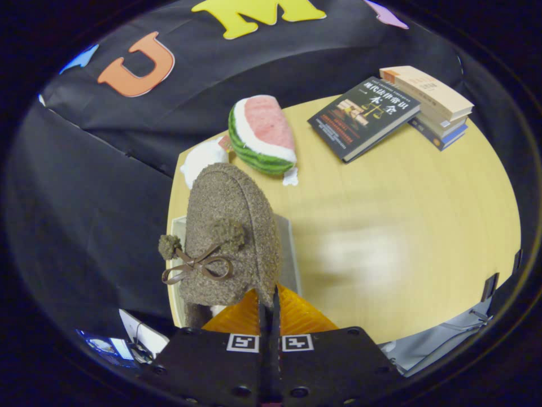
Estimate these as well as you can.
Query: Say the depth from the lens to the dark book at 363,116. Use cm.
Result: 34 cm
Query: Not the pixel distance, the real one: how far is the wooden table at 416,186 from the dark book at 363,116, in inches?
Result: 9 in
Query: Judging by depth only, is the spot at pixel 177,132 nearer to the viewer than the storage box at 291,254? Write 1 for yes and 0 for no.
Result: 0
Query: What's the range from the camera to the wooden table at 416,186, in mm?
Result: 308 mm
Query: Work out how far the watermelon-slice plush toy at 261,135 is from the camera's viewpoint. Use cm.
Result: 38 cm
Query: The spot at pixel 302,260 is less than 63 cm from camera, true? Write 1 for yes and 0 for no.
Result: 1
